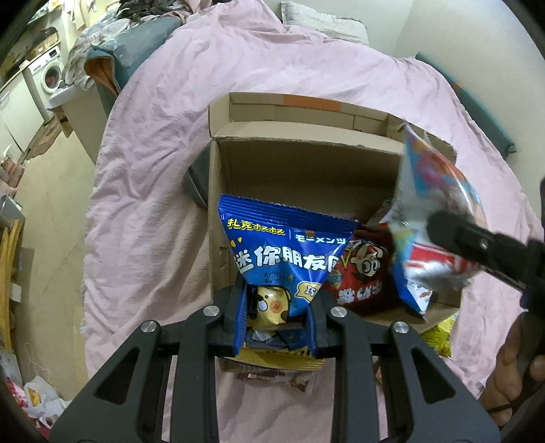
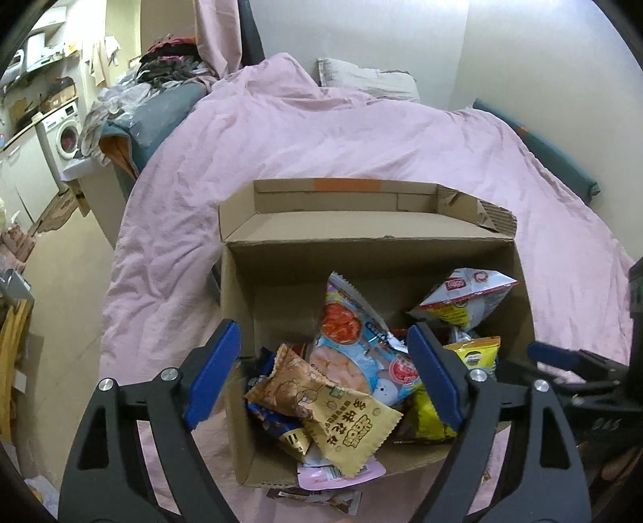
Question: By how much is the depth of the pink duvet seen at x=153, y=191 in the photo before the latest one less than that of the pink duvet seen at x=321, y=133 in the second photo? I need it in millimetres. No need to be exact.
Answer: 398 millimetres

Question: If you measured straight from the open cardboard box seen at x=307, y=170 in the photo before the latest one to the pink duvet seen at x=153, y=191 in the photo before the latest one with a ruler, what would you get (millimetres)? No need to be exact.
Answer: 218 millimetres

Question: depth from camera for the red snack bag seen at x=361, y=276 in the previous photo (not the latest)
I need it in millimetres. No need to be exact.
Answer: 210 millimetres

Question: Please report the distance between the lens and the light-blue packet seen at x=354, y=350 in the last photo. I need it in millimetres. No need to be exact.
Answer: 184 millimetres

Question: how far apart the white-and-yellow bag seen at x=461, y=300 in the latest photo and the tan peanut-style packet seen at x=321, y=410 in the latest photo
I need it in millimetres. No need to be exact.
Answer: 154 millimetres

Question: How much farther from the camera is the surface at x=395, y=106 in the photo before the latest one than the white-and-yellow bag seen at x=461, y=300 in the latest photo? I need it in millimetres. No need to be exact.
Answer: 290 millimetres

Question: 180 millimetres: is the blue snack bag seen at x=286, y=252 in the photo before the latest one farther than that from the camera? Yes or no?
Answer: no

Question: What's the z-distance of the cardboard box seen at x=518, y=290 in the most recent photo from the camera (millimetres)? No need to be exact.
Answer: 196 millimetres

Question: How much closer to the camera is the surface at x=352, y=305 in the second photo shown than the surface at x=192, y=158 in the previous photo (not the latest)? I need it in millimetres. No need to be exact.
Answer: 107 millimetres

